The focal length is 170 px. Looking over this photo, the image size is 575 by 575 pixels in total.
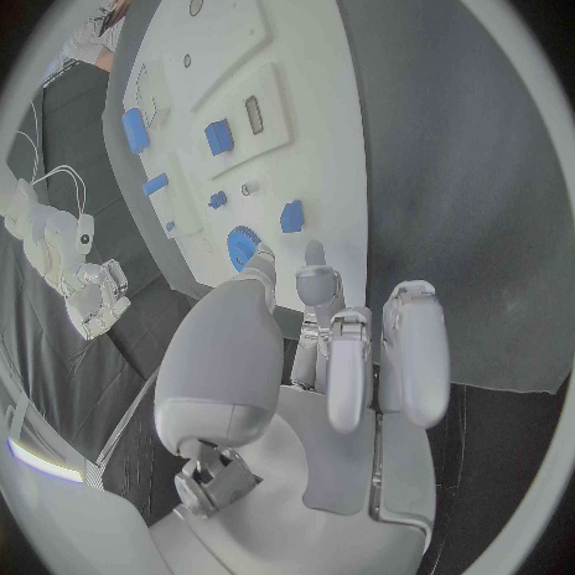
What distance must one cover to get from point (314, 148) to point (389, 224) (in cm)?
7.8

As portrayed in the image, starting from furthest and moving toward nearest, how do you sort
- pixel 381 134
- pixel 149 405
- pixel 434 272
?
1. pixel 149 405
2. pixel 434 272
3. pixel 381 134

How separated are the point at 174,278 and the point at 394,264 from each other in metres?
0.69

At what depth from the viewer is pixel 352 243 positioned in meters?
0.14

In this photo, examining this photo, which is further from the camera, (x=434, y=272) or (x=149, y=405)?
(x=149, y=405)

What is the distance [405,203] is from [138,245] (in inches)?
48.45

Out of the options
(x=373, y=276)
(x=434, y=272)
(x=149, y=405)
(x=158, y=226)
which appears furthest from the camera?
(x=149, y=405)

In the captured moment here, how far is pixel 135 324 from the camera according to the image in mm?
821

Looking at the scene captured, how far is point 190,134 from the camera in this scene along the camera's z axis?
15.0 cm

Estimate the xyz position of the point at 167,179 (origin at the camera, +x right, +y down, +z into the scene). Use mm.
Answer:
(-183, -135, 202)

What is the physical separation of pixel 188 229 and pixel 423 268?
0.33 metres

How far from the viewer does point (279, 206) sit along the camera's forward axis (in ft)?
0.53

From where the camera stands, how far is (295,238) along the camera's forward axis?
0.17 meters

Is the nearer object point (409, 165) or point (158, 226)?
point (409, 165)

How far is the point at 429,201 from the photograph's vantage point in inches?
3.65

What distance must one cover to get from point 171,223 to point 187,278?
0.24m

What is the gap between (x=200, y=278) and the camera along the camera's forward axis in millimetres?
404

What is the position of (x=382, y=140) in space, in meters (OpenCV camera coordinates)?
(0.065, -0.081, 0.089)

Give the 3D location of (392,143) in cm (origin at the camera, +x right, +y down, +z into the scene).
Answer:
(7.1, -7.9, 8.7)

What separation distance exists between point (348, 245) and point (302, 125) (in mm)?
91

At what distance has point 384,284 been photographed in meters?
0.15

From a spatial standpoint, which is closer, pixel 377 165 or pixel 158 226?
pixel 377 165

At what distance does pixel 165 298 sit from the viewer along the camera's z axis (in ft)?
3.28
